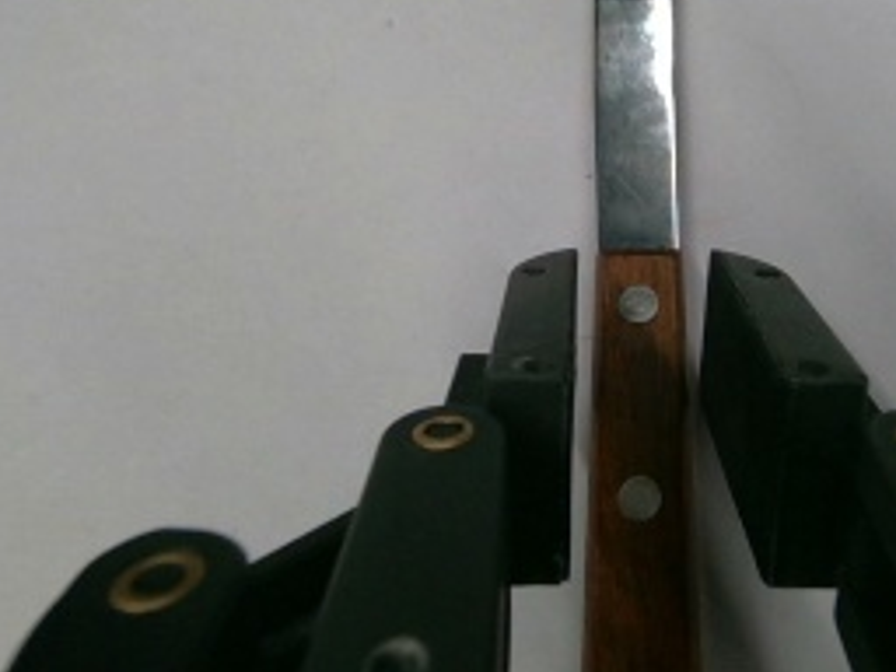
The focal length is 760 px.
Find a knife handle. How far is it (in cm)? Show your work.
Position in the image: (642, 642)
Edge pixels: (593, 463), (687, 463)
Apparent size = 687 − 593 = 94 px
Physical size ≈ 1.1 cm
Depth = focal length × physical size / apparent size = 760 × 1.1 / 94 = 8.9 cm
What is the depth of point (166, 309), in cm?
12.9
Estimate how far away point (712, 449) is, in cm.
9.6
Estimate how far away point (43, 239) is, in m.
0.14
